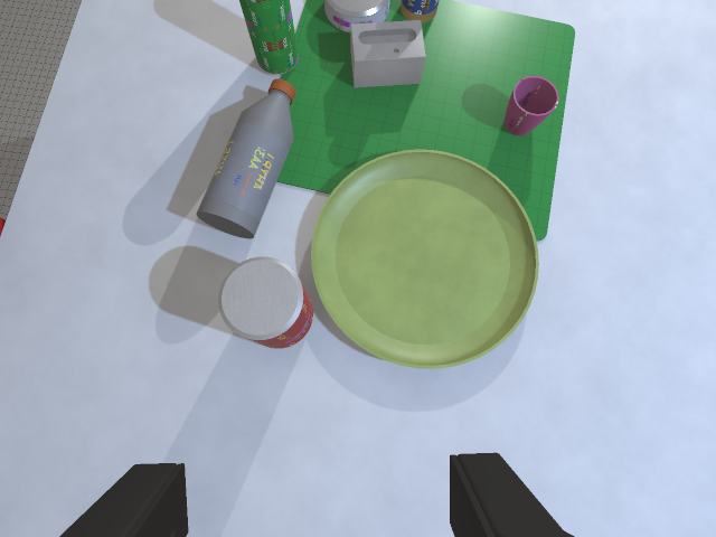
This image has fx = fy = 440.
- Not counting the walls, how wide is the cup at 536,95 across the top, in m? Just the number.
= 0.05
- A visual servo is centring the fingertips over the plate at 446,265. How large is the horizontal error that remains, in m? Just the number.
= 0.18
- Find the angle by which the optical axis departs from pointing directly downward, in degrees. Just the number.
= 14
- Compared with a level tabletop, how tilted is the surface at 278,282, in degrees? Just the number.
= 0
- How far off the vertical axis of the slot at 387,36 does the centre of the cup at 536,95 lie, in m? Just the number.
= 0.18
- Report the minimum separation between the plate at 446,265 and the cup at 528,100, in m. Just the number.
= 0.07
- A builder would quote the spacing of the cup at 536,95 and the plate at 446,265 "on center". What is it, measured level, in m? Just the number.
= 0.21
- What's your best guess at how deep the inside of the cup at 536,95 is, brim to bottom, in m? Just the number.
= 0.05
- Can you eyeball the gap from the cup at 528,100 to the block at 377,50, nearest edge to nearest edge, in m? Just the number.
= 0.11
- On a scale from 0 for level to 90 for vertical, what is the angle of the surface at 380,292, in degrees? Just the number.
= 0
